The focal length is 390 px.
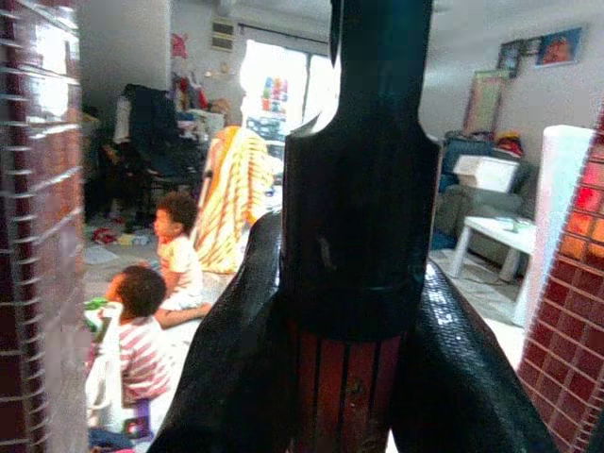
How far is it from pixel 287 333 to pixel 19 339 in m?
0.395

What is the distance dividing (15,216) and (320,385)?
35.1cm

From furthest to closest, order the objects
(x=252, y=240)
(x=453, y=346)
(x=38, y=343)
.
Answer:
(x=38, y=343) → (x=252, y=240) → (x=453, y=346)

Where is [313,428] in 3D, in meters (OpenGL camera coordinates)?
(0.001, -0.035, -0.067)

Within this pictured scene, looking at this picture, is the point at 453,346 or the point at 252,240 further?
the point at 252,240

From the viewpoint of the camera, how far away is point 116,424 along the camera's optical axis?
110.9 centimetres

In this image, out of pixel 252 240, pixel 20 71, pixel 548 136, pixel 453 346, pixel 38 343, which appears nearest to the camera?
pixel 453 346

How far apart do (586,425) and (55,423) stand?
87.1cm

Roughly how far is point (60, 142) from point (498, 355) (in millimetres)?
459

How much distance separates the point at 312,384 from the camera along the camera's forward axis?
0.064 m

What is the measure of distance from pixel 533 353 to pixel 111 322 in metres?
1.001

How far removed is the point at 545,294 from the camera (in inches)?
32.35

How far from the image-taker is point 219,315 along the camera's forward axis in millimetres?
62

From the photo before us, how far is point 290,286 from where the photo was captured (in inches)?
2.39

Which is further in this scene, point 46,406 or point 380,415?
point 46,406

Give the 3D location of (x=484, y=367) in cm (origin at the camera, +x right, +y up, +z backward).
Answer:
(2.6, -2.0, -5.5)

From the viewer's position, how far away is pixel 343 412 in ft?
0.212

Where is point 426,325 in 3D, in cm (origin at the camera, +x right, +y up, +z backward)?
(1.9, -1.6, -6.1)

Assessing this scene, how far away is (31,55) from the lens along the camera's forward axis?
318mm

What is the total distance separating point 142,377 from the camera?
1.204m

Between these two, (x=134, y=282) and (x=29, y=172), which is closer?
(x=29, y=172)

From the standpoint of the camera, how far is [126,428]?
1.138 metres

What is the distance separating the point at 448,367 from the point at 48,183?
416 millimetres
